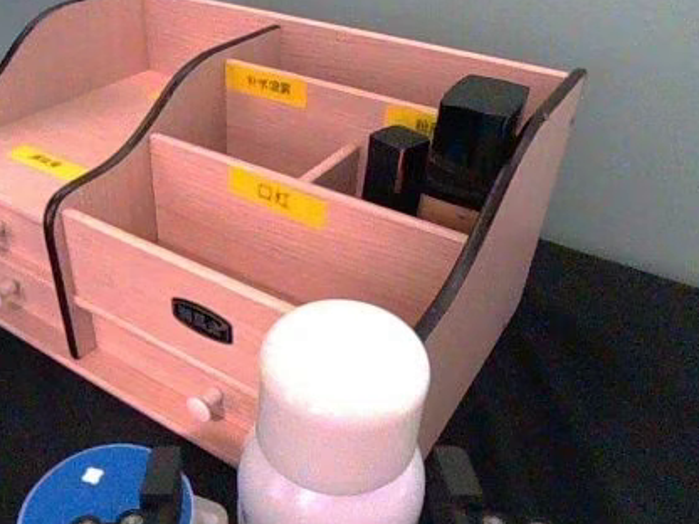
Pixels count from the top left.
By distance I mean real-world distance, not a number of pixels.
distance from the spot at (370, 27) to the spot at (577, 54) is roughly 13 cm
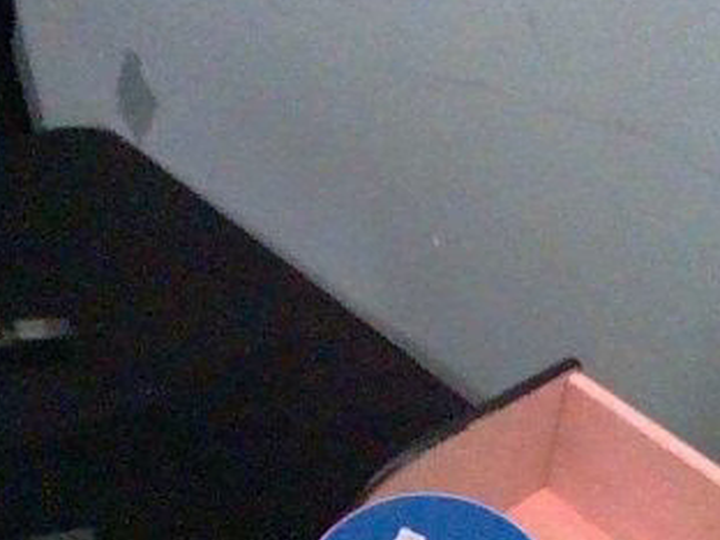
distance from the spot at (559, 65) to the spot at (414, 294) is roughly 18 cm
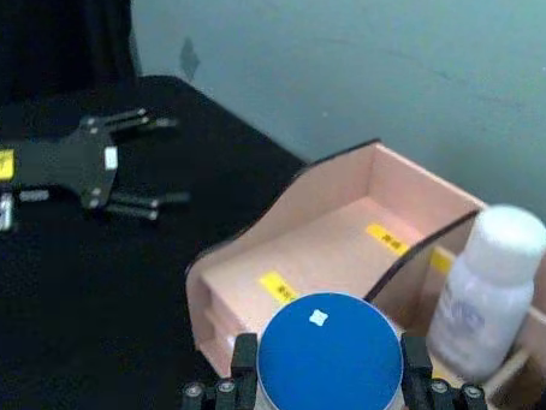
distance from the spot at (445, 51) to the spot at (271, 144) is roughly 31 cm
